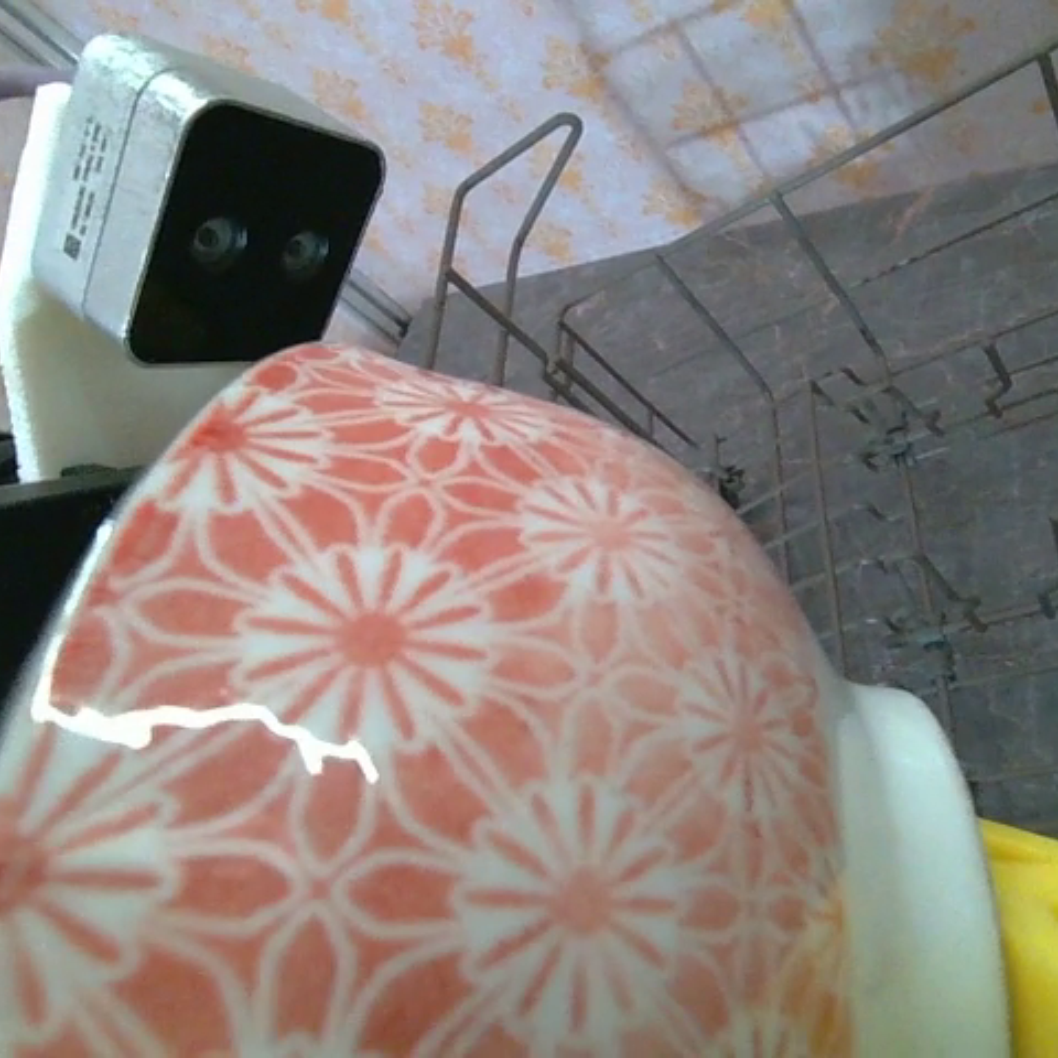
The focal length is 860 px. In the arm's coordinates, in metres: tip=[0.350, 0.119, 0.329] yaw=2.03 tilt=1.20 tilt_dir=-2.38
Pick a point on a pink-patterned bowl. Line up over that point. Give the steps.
Pink-patterned bowl: at (430, 728)
Where the gripper would land: (607, 845)
Offset right in the image ≈ 0.016 m, after correcting for the viewing angle (in raw pixels, the point is left of the landing spot)
Offset up in the image ≈ -0.004 m
Image right, in the arm's axes = (cos(yaw), sin(yaw)) = (cos(2.03), sin(2.03)) = (-0.443, 0.896)
Image up, in the arm's axes = (-sin(yaw), cos(yaw)) = (-0.896, -0.443)
Move = offset right × image right + offset up × image up = 0.016 × (-0.443, 0.896) + (-0.004) × (-0.896, -0.443) = (-0.004, 0.016) m
Target = tip + move = (0.350, 0.119) + (-0.004, 0.016) = (0.346, 0.135) m
Length of the move = √((-0.004)² + 0.016²) = 0.016 m
Lined up before the move (within 0.02 m)? 0.016 < 0.02, so yes
